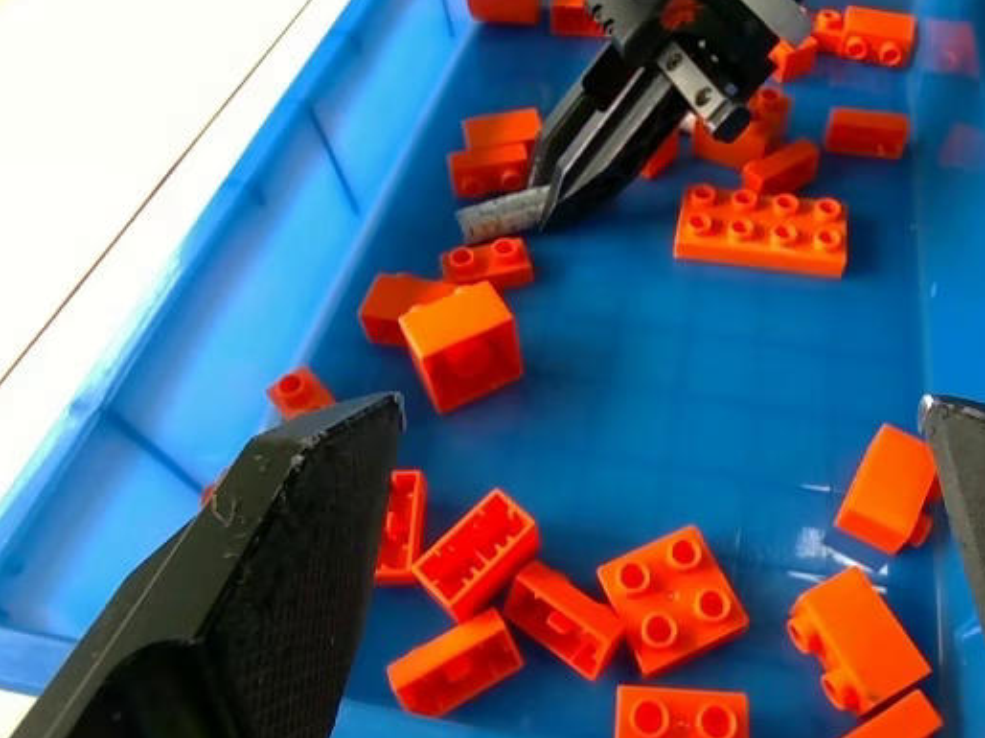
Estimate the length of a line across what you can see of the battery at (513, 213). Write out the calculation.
Actual size: about 3.1 cm
Opposite edges: (460, 229), (546, 204)
Apparent size = sqrt((546 - 460)^2 + (229 - 204)^2) = 90 px
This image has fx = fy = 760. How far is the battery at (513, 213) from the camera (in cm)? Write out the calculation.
Distance = focal length * actual size / apparent size = 760 * 3.1 / 90 = 26.2 cm
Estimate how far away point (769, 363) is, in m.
0.237
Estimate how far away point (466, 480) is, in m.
0.214
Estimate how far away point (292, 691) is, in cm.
6.6
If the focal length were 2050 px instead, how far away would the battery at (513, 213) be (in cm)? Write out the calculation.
Distance = focal length * actual size / apparent size = 2050 * 3.1 / 90 = 70.6 cm
